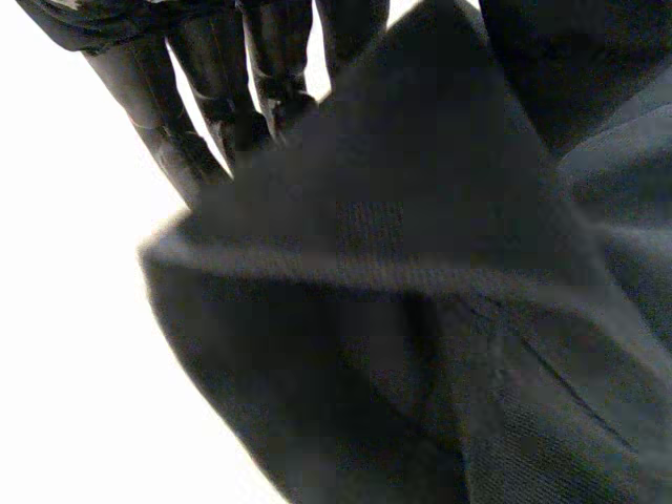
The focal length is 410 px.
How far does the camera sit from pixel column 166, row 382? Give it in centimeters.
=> Maybe 51.8 cm.
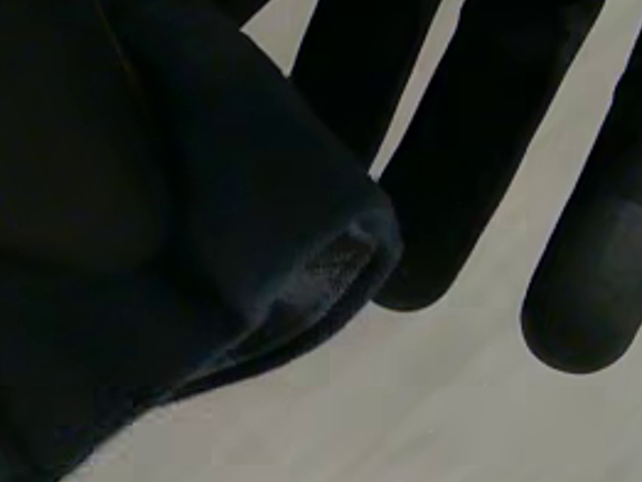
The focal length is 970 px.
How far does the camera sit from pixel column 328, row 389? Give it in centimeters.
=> Maybe 55.7 cm.
